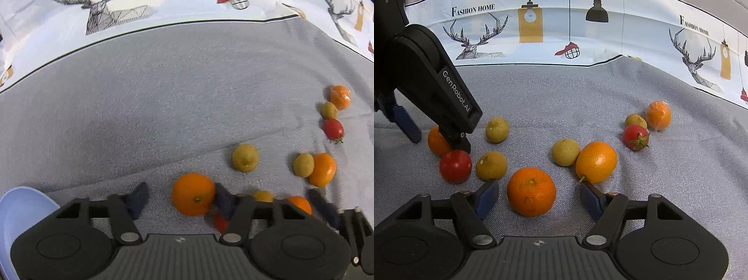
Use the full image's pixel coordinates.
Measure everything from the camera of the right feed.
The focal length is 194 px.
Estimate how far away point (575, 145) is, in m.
0.171
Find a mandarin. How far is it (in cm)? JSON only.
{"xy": [531, 192], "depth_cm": 12.7}
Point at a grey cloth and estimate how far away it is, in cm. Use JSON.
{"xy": [567, 90], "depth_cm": 27.1}
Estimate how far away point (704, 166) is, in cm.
16.0
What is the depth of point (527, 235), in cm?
12.2
